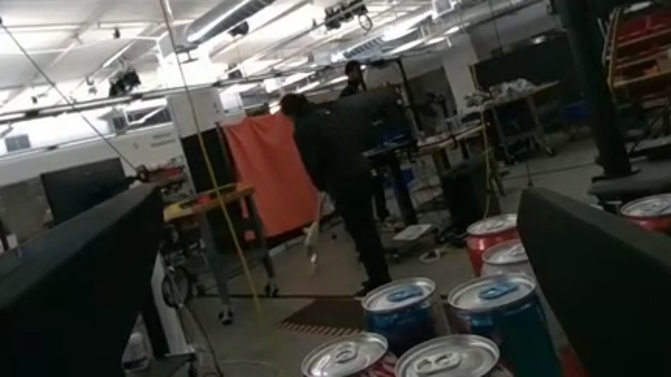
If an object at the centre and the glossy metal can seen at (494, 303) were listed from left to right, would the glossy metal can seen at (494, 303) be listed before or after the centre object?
after
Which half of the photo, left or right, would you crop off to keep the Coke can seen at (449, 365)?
left
